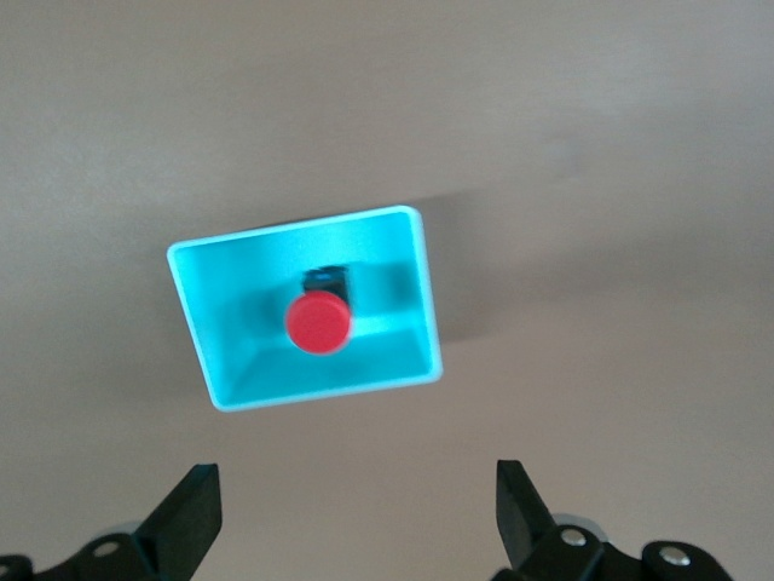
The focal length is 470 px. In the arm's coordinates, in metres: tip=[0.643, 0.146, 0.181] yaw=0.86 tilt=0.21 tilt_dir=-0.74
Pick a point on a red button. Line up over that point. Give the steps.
Red button: at (318, 324)
Spot straight below the gripper: (377, 304)
Error right in the image ≈ -0.031 m
Error up in the image ≈ 0.013 m, after correcting for the viewing angle (in raw pixels, the point is below the landing spot)
Image right, in the arm's axes = (cos(yaw), sin(yaw)) = (cos(0.86), sin(0.86)) = (0.652, 0.758)
Image up, in the arm's axes = (-sin(yaw), cos(yaw)) = (-0.758, 0.652)
Move = error right × image right + error up × image up = -0.031 × (0.652, 0.758) + 0.013 × (-0.758, 0.652) = (-0.030, -0.015) m
Goal = tip + move = (0.643, 0.146) + (-0.030, -0.015) = (0.613, 0.131) m
Length of the move = √((-0.030)² + (-0.015)²) = 0.034 m
Lined up already (within 0.02 m)? 0.034 ≥ 0.02, so no
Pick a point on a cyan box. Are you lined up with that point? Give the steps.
Cyan box: at (242, 272)
Spot straight below the gripper: (377, 304)
Error right in the image ≈ -0.096 m
Error up in the image ≈ 0.027 m
Image right, in the arm's axes = (cos(yaw), sin(yaw)) = (cos(0.86), sin(0.86)) = (0.652, 0.758)
Image up, in the arm's axes = (-sin(yaw), cos(yaw)) = (-0.758, 0.652)
Move = error right × image right + error up × image up = -0.096 × (0.652, 0.758) + 0.027 × (-0.758, 0.652) = (-0.083, -0.055) m
Goal = tip + move = (0.643, 0.146) + (-0.083, -0.055) = (0.560, 0.091) m
Length of the move = √((-0.083)² + (-0.055)²) = 0.100 m
Lined up (within 0.02 m)? 0.100 ≥ 0.02, so no
